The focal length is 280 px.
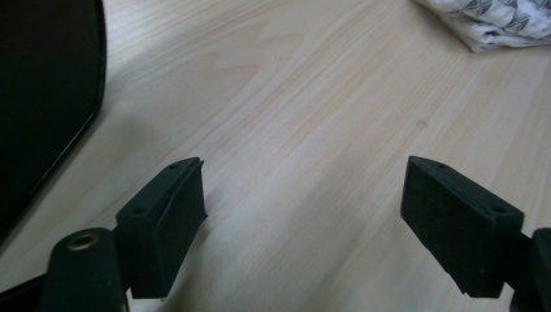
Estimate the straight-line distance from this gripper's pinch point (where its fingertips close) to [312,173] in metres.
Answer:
0.014

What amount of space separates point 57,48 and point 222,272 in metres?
0.100

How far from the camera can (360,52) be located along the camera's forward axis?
0.170m

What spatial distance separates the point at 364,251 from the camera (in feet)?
0.366

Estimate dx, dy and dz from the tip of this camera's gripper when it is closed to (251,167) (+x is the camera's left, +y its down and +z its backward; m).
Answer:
(0.020, -0.003, -0.009)

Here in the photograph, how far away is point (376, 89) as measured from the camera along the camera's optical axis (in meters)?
0.157

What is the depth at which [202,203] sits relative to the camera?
109 mm

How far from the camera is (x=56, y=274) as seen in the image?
0.052 m

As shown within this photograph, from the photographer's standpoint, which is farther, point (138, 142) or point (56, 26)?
point (138, 142)

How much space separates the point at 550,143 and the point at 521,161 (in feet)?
0.087

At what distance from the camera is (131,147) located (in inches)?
4.70

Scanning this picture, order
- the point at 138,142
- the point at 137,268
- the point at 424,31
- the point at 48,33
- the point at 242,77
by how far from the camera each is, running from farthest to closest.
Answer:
the point at 424,31, the point at 242,77, the point at 138,142, the point at 48,33, the point at 137,268

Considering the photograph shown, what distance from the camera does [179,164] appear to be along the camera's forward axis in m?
0.087

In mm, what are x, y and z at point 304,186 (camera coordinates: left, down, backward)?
(-12, 13, -122)

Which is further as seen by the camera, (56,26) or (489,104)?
(489,104)

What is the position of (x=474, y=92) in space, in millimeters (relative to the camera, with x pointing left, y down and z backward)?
(-118, -38, -166)

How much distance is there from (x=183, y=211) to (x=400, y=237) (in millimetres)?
88

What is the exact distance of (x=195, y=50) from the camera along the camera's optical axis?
15.2 cm

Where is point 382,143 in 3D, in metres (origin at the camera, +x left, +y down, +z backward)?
(-0.053, -0.006, -0.139)

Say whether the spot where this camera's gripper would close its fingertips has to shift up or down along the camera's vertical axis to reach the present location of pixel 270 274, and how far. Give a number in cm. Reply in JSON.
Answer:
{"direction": "down", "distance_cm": 3.6}

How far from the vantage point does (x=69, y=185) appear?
0.355ft

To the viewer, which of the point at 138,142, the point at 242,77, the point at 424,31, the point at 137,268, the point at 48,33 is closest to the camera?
the point at 137,268

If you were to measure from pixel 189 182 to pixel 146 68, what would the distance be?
0.089 m

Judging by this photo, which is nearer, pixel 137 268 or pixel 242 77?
pixel 137 268

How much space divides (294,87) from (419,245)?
94 mm

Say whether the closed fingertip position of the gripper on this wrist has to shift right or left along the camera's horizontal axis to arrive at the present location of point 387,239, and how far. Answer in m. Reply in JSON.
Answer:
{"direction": "right", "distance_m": 0.036}

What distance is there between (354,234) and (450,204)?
4.6 centimetres
